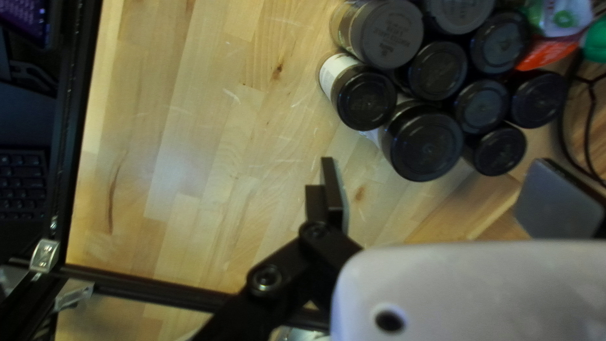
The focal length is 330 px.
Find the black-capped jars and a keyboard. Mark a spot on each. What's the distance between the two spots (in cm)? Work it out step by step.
Black-capped jars: at (422, 144), depth ≈ 23.4 cm
Keyboard: at (22, 183), depth ≈ 54.1 cm
Difference in the image plane ≈ 53.8 cm
Depth difference = 54.1 − 23.4 = 30.7 cm
Straight-line distance = √(difference in the image plane² + depth difference²) = √(53.8² + 30.7²) = 61.9 cm
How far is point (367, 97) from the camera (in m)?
0.232
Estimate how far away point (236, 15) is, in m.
0.301
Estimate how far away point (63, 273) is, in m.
0.386
